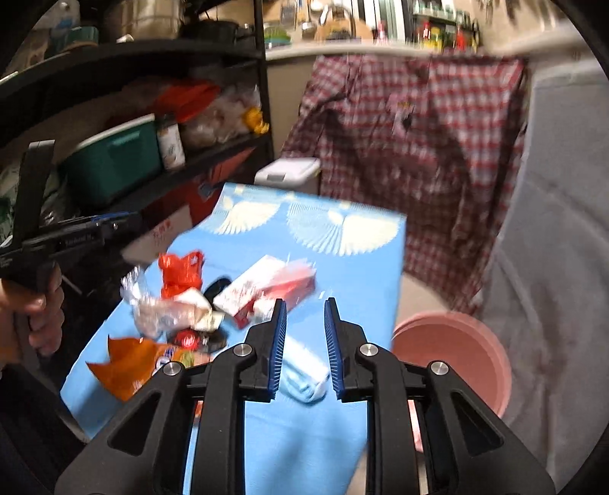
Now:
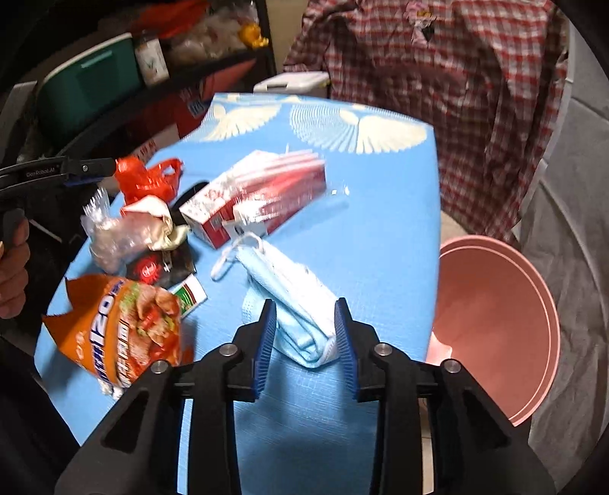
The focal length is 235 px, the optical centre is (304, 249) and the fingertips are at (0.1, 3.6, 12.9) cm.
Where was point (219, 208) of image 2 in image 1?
[244, 305]
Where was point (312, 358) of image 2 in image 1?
[308, 395]
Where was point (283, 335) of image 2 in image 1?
[288, 382]
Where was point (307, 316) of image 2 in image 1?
[304, 373]
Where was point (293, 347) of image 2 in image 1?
[295, 389]
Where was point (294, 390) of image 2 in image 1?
[295, 417]
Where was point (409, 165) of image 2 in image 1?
[379, 263]
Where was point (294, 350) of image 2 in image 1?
[295, 391]
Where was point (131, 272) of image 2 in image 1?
[172, 340]
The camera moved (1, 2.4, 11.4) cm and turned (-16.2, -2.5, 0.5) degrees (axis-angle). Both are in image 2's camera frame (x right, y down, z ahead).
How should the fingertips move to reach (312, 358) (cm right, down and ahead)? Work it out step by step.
In image 1: (308, 395)
Lens distortion: too large to triangulate
Depth ≈ 12.4 cm
Right of the camera ≈ 0.5 cm
Down from the camera ≈ 6.2 cm
From the fingertips = (right, down, depth) - fingertips = (0.5, 6.2, 12.4) - (0.1, 3.6, 12.9) = (0.4, 2.6, -0.5) cm
Between the fingers? no
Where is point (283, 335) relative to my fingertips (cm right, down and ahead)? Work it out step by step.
In image 1: (288, 382)
Lens distortion: too large to triangulate
Depth ≈ 13.6 cm
Right of the camera ≈ -1.3 cm
Down from the camera ≈ 5.2 cm
From the fingertips = (right, down, depth) - fingertips = (-1.3, 5.2, 13.6) - (0.1, 3.6, 12.9) = (-1.4, 1.6, 0.7) cm
Between the fingers? maybe
